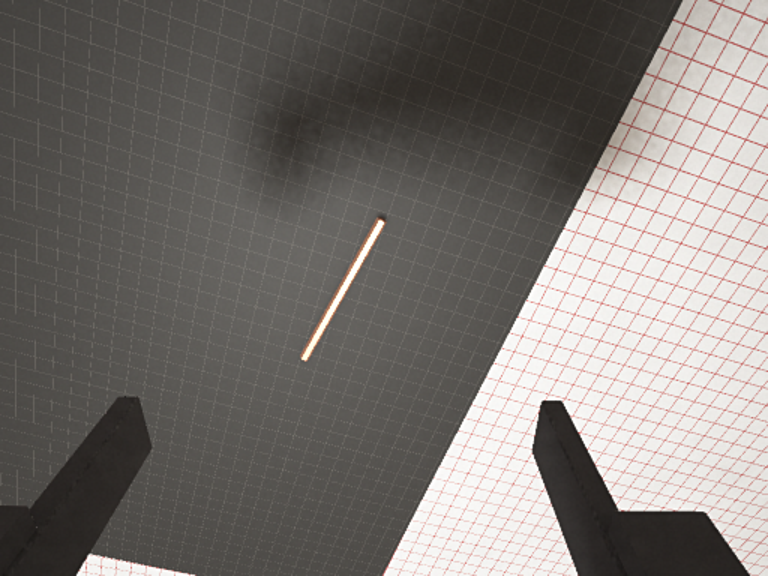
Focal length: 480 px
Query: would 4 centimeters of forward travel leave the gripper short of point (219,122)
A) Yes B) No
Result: A
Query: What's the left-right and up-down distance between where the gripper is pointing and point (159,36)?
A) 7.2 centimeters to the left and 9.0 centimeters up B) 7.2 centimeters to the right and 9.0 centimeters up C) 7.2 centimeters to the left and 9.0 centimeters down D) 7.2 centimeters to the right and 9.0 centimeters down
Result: A
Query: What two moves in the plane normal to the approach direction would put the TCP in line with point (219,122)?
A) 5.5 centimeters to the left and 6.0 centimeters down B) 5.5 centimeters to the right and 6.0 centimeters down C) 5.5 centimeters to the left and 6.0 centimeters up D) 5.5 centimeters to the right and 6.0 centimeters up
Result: C
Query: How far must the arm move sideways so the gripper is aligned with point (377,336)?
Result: 0.7 centimeters to the right
